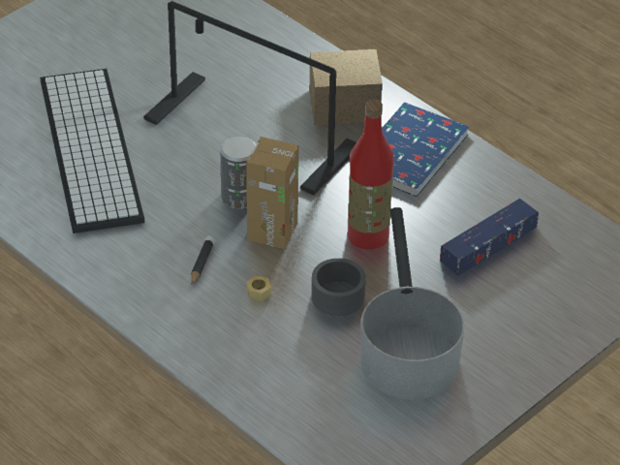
the pot at (410, 333) distance to camera: 344 cm.
depth reading for the box at (349, 84): 377 cm.
lens-to-bottle at (370, 183) distance: 348 cm.
the book at (419, 145) depth from viewpoint: 376 cm.
